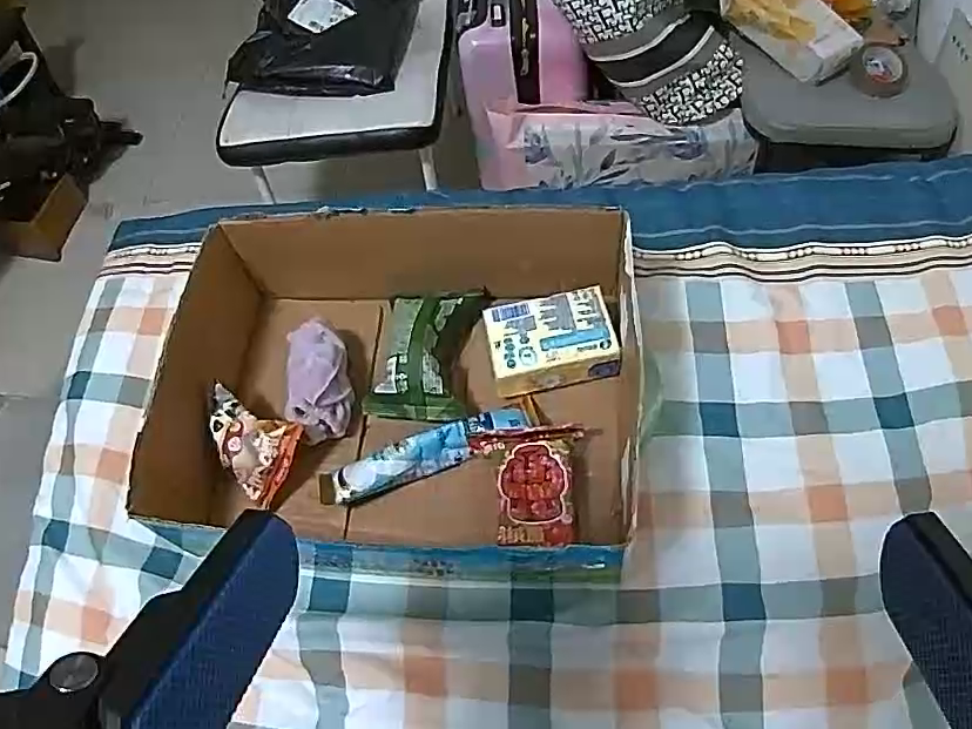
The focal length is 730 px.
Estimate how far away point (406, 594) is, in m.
0.465
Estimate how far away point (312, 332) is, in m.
0.546
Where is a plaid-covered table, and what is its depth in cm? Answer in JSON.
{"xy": [886, 362], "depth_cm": 56.7}
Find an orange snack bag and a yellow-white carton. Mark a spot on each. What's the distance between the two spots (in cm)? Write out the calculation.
Orange snack bag: at (248, 451), depth ≈ 48.2 cm
Yellow-white carton: at (553, 339), depth ≈ 53.3 cm
Difference in the image plane ≈ 23.7 cm
Depth difference = 53.3 − 48.2 = 5.1 cm
Straight-line distance = √(difference in the image plane² + depth difference²) = √(23.7² + 5.1²) = 24.2 cm
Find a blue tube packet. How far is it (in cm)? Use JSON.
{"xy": [423, 451], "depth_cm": 51.1}
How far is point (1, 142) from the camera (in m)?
1.476
